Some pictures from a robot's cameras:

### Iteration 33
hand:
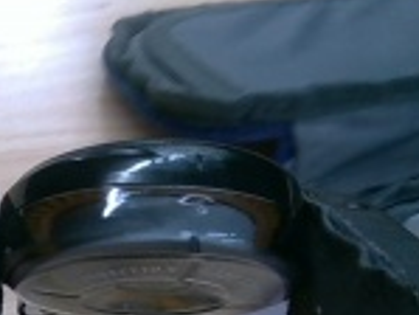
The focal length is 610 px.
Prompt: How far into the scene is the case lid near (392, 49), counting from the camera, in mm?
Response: 232 mm

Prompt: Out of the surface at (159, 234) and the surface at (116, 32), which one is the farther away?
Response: The surface at (116, 32)

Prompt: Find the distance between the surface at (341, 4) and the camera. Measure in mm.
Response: 279 mm


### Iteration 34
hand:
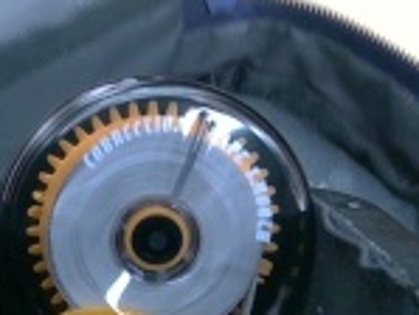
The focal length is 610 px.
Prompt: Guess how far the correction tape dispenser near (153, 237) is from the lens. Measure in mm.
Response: 89 mm

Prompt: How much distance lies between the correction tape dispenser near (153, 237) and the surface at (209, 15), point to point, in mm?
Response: 112 mm

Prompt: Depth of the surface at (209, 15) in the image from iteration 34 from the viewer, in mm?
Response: 188 mm

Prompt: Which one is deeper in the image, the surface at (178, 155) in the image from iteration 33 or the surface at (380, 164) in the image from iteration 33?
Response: The surface at (380, 164) in the image from iteration 33

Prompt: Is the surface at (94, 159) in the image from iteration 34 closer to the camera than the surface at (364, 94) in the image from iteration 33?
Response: Yes

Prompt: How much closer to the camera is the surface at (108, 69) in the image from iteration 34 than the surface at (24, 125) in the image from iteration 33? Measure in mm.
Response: 57 mm

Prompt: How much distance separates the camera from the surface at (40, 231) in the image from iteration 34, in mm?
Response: 87 mm

